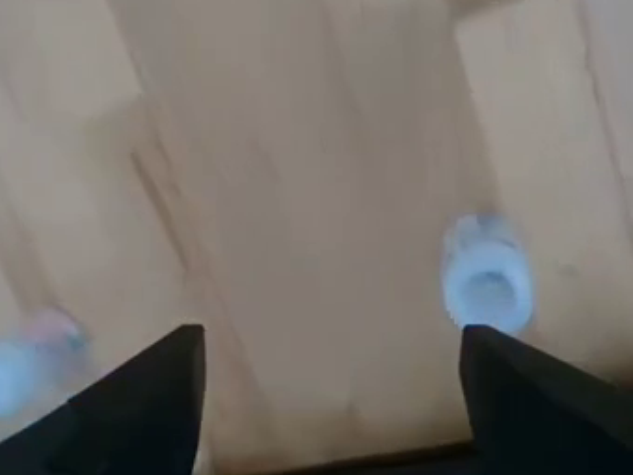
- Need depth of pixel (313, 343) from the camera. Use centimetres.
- That's 30.9 cm.
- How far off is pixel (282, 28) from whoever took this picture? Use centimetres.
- 26.7 cm.
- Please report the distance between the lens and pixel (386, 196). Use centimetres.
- Approximately 27.8 cm.
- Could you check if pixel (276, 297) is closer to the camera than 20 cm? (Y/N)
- N
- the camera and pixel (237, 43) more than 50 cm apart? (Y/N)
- N
